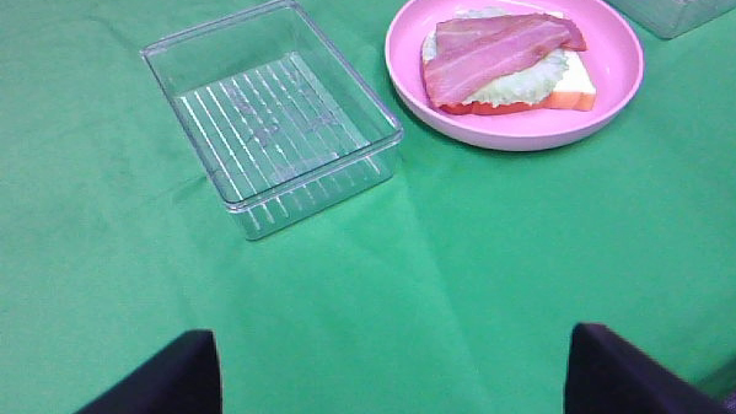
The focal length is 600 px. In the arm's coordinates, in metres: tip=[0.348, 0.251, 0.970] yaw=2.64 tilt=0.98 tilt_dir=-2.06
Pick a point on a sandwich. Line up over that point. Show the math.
Sandwich: pixel (493, 62)
Where the gripper would land: below the picture
Offset right in the picture: about 0.085 m
Offset up in the picture: about 0.336 m
Picture right, in the arm's axes = (cos(yaw), sin(yaw)) = (cos(2.64), sin(2.64)) = (-0.877, 0.481)
Picture up, in the arm's axes = (-sin(yaw), cos(yaw)) = (-0.481, -0.877)
Move = offset right * picture right + offset up * picture up = 0.085 * (-0.877, 0.481) + 0.336 * (-0.481, -0.877) = (-0.236, -0.254) m
Target = tip + move = (0.348, 0.251) + (-0.236, -0.254) = (0.112, -0.003) m
Distance to move = sqrt((-0.236)^2 + (-0.254)^2) = 0.347 m
Lined up to begin with (within 0.02 m)? 0.347 >= 0.02, so no
